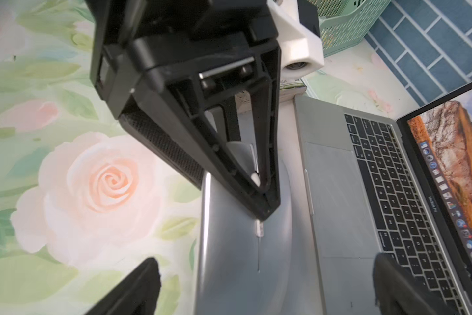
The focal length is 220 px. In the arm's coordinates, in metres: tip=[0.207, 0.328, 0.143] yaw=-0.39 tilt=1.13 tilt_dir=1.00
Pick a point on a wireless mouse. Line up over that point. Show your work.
Wireless mouse: at (242, 258)
Going straight down, the gripper lands at: (246, 270)
Error right in the image ~ -0.003 m
Error up in the image ~ 0.004 m
Image right, in the arm's axes = (cos(yaw), sin(yaw)) = (cos(-0.39), sin(-0.39)) = (0.925, -0.380)
Image up, in the arm's axes = (-sin(yaw), cos(yaw)) = (0.380, 0.925)
Move = error right * image right + error up * image up = -0.003 * (0.925, -0.380) + 0.004 * (0.380, 0.925) = (-0.001, 0.005) m
Goal = tip + move = (0.207, 0.328) + (-0.001, 0.005) = (0.206, 0.333) m
Length of the move = sqrt((-0.001)**2 + 0.005**2) = 0.005 m
Lined up before moving (within 0.02 m)? 0.005 < 0.02, so yes
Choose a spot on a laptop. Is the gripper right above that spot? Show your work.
Laptop: at (334, 173)
Going straight down, the gripper lands at: (246, 270)
Error right in the image ~ 0.155 m
Error up in the image ~ 0.131 m
Image right, in the arm's axes = (cos(yaw), sin(yaw)) = (cos(-0.39), sin(-0.39)) = (0.925, -0.380)
Image up, in the arm's axes = (-sin(yaw), cos(yaw)) = (0.380, 0.925)
Move = error right * image right + error up * image up = 0.155 * (0.925, -0.380) + 0.131 * (0.380, 0.925) = (0.193, 0.062) m
Goal = tip + move = (0.207, 0.328) + (0.193, 0.062) = (0.400, 0.390) m
Length of the move = sqrt(0.193**2 + 0.062**2) = 0.203 m
Lined up (within 0.02 m)? 0.203 >= 0.02, so no
